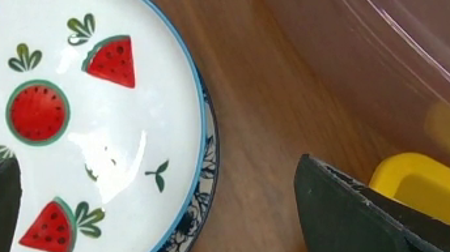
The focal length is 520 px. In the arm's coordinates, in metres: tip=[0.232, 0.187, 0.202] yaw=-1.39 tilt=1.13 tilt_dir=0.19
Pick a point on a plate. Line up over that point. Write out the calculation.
Plate: at (43, 63)
Going straight down, the gripper lands at: (164, 203)
Offset right in the image ≈ -0.075 m
Offset up in the image ≈ 0.086 m
Image right, in the arm's axes = (cos(yaw), sin(yaw)) = (cos(-1.39), sin(-1.39)) = (0.180, -0.984)
Image up, in the arm's axes = (-sin(yaw), cos(yaw)) = (0.984, 0.180)
Move = offset right × image right + offset up × image up = -0.075 × (0.180, -0.984) + 0.086 × (0.984, 0.180) = (0.071, 0.089) m
New position = tip + move = (0.232, 0.187) + (0.071, 0.089) = (0.303, 0.276) m
Distance to move = √(0.071² + 0.089²) = 0.114 m
Lined up before the move (within 0.02 m)? 0.114 ≥ 0.02, so no
